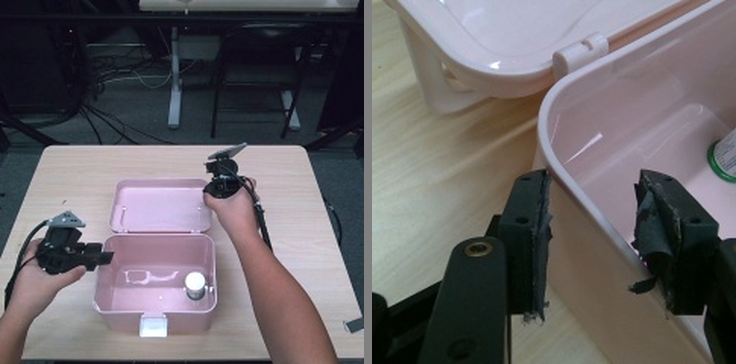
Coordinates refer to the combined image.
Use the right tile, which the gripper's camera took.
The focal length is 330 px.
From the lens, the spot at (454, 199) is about 21.9 cm away.
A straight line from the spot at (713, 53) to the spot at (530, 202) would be 20.1 cm long.
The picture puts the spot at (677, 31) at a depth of 14.0 cm.
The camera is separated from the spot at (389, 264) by 19.6 cm.
